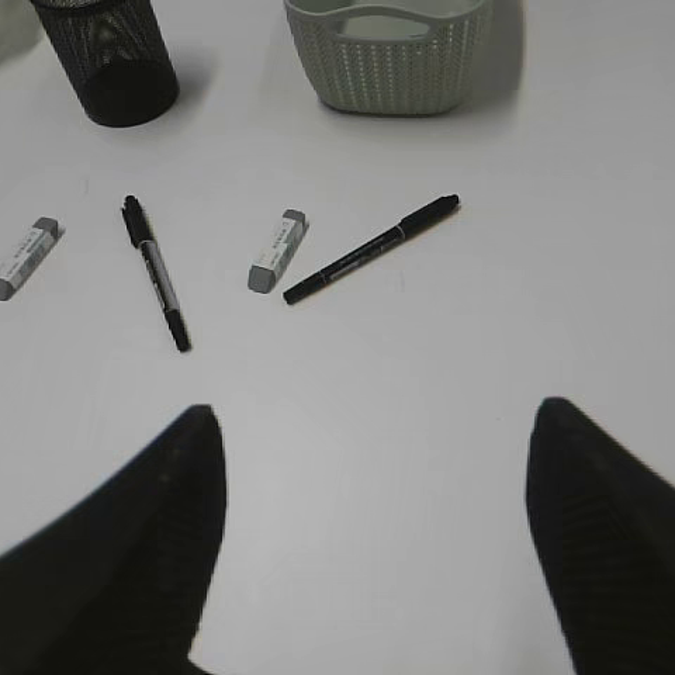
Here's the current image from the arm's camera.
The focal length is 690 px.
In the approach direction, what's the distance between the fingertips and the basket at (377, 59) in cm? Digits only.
40.6

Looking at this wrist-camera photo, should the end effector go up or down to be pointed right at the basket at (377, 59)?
up

